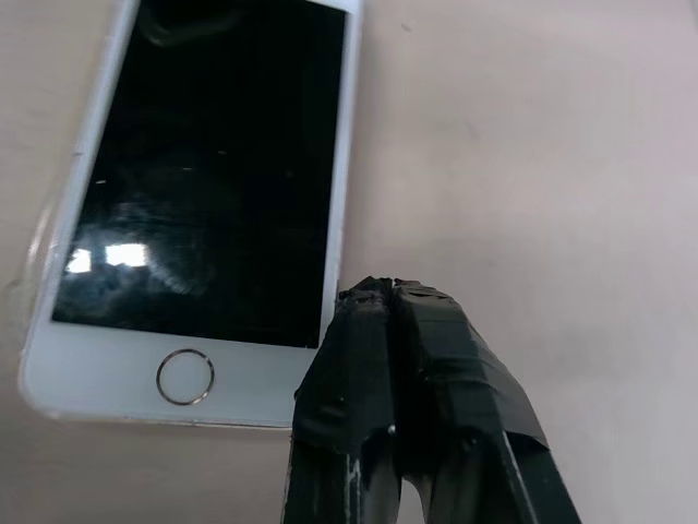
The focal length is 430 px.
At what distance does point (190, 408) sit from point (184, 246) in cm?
3.4

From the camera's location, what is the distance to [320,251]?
0.102 meters

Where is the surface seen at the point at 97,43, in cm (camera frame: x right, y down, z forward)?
(-6.0, -5.3, 10.4)

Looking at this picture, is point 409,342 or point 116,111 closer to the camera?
point 409,342

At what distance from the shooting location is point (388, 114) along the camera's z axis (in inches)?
4.86

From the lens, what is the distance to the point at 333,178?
109 mm

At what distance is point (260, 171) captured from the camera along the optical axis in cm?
10.3

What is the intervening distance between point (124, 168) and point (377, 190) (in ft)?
0.201

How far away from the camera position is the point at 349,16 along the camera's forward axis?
0.123 metres

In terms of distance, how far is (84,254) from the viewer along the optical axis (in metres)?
0.089

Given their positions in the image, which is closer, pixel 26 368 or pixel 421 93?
pixel 26 368

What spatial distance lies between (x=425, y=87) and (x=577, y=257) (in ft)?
0.224

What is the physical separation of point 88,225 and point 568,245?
0.419ft

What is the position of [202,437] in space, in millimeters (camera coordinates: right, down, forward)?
(-30, 37, 90)

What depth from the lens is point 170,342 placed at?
0.292ft

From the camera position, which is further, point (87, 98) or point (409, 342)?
point (87, 98)

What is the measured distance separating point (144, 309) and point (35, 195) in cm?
3.6

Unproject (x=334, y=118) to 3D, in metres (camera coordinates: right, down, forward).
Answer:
(-0.003, -0.038, 0.113)

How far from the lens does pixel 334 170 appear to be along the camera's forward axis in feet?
0.359

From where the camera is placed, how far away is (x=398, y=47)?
130mm

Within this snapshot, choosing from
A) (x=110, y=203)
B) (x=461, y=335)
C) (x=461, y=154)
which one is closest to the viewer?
(x=461, y=335)

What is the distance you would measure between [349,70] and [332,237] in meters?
0.050

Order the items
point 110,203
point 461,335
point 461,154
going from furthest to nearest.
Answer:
point 461,154
point 110,203
point 461,335
